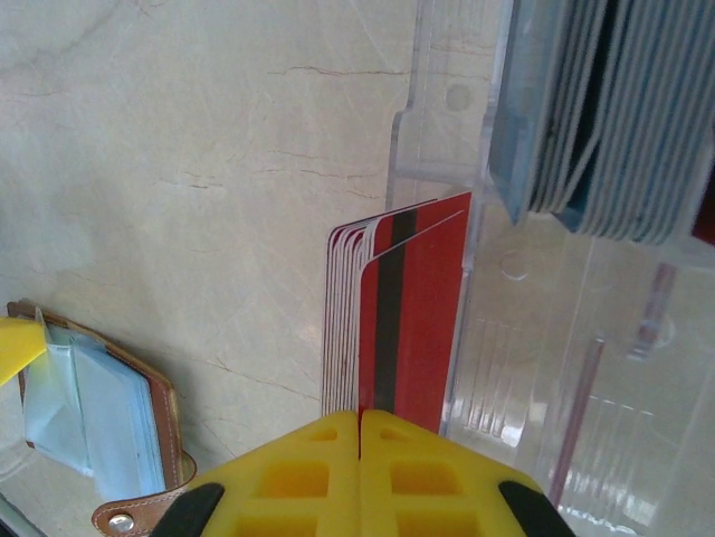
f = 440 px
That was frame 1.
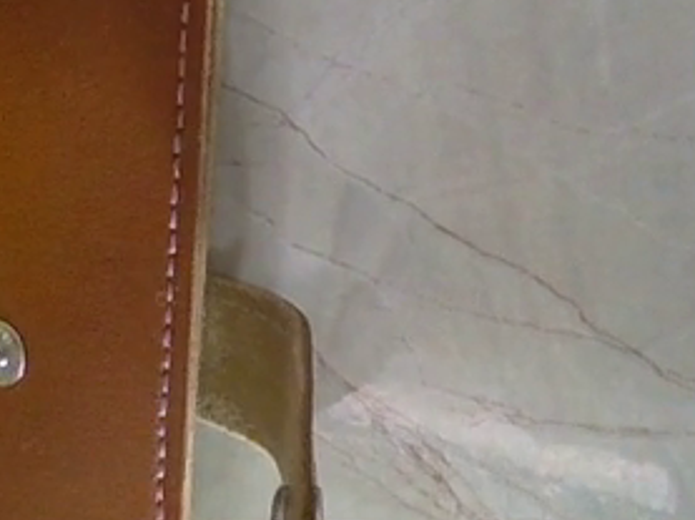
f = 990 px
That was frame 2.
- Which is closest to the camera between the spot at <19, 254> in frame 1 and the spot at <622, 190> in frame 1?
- The spot at <622, 190> in frame 1
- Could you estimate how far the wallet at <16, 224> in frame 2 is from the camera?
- ~4.6 inches
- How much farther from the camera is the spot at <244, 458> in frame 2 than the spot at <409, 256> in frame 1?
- 1.5 inches
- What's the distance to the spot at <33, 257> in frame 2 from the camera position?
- ~4.7 inches
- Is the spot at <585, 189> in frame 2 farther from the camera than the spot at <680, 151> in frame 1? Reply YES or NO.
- YES
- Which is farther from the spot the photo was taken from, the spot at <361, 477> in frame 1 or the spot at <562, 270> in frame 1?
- The spot at <562, 270> in frame 1
